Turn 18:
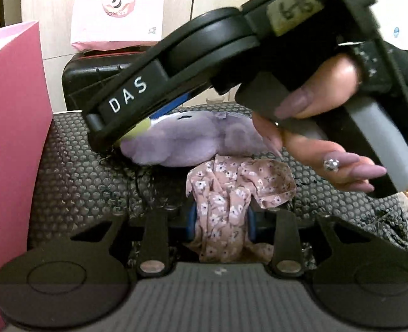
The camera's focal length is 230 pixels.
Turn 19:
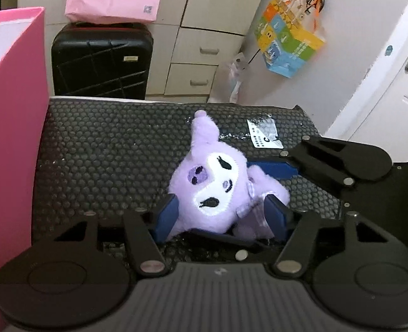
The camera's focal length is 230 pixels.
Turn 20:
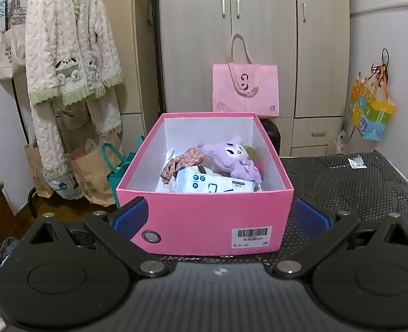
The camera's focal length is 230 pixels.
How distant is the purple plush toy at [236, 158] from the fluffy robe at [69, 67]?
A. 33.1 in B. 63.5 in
A.
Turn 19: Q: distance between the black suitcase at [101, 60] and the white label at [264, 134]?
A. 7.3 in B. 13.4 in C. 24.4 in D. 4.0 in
C.
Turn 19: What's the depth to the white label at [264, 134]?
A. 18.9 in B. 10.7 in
B.
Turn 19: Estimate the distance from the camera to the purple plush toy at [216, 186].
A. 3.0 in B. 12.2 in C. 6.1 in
C.
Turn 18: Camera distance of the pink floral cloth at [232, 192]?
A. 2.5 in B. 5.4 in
B.
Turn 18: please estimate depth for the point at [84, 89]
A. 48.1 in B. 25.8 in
B.
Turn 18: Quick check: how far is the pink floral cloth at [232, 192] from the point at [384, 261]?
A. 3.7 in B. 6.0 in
A.
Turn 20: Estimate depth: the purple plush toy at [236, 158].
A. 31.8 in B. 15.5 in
B.
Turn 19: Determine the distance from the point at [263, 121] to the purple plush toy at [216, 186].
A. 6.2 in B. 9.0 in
A.
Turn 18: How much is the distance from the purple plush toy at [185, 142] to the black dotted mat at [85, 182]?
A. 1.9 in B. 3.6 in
B.
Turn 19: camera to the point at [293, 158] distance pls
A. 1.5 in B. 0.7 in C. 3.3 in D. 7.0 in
D.
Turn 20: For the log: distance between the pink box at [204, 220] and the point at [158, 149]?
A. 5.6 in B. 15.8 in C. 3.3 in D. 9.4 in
D.
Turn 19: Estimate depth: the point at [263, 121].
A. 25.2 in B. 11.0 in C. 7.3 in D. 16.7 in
B.
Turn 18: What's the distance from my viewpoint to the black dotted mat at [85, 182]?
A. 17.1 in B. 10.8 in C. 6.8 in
C.
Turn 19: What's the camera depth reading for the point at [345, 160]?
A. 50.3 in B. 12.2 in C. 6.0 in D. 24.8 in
C.
